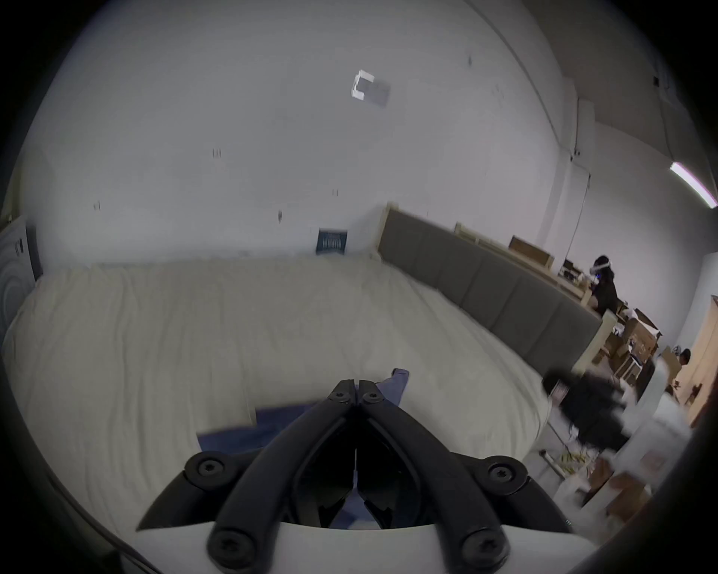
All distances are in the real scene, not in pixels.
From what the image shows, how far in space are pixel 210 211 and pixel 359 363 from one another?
89.4 cm

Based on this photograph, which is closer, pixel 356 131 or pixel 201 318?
pixel 201 318

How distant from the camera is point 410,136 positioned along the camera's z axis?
3.502ft

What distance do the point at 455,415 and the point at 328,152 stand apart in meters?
1.157

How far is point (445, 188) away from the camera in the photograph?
4.686ft

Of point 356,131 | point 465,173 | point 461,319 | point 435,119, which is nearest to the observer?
point 461,319

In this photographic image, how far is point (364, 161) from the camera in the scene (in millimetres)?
1031

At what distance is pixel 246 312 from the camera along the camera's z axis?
0.536 m

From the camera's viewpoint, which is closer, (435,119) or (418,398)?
(418,398)

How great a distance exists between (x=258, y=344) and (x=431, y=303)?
618 mm

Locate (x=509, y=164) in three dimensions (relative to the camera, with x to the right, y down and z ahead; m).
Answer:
(1.617, -1.332, 1.673)

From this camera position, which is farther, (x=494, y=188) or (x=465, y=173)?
(x=494, y=188)

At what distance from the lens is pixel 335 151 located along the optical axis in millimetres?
925

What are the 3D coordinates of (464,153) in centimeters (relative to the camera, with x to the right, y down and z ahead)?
(83.1, -106.6, 133.2)

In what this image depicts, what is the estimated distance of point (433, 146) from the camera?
3.883 feet

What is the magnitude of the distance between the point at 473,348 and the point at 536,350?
217mm

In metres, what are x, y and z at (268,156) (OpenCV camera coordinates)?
(-0.410, -0.594, 0.784)

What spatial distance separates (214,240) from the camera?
2.742 ft

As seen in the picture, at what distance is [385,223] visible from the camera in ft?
3.764

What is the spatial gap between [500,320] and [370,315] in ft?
1.476

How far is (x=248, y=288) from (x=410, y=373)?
55.7cm

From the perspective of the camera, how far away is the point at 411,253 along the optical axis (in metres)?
0.981

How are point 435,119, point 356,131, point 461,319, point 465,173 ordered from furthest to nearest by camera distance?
point 465,173 > point 435,119 > point 356,131 > point 461,319
